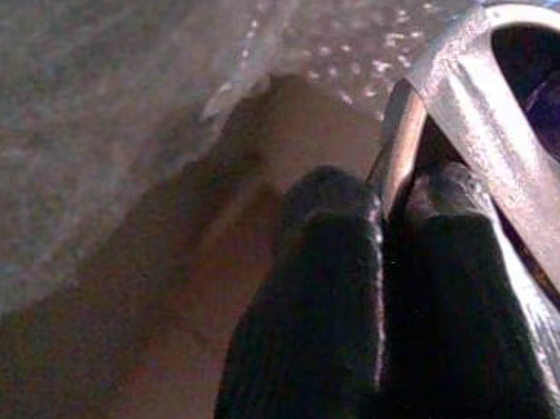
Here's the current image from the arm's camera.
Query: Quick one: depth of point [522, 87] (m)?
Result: About 0.140 m from the camera.
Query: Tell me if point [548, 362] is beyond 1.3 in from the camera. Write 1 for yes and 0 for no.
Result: 1
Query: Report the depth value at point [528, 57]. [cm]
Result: That's 14.0 cm.
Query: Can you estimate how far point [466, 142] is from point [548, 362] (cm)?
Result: Looks like 5.1 cm.
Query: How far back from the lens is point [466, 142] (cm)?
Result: That's 10.4 cm.
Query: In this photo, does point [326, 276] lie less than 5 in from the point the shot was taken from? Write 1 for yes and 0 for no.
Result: 1
